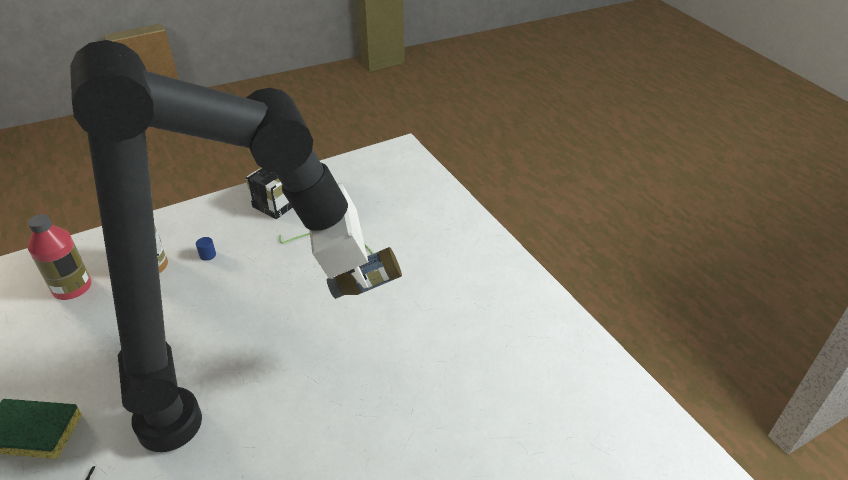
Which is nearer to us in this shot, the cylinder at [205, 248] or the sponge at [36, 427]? the sponge
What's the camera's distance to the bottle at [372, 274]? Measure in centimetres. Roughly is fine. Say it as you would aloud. eighty-seven centimetres
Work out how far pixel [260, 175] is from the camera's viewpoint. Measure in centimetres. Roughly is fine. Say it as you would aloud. one hundred twenty-five centimetres
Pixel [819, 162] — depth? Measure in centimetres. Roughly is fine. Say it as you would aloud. two hundred eighty-eight centimetres
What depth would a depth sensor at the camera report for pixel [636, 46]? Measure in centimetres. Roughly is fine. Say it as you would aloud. three hundred seventy-three centimetres
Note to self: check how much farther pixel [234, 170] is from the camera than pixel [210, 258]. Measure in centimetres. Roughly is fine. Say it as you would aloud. one hundred sixty-seven centimetres
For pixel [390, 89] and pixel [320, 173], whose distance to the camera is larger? pixel [390, 89]
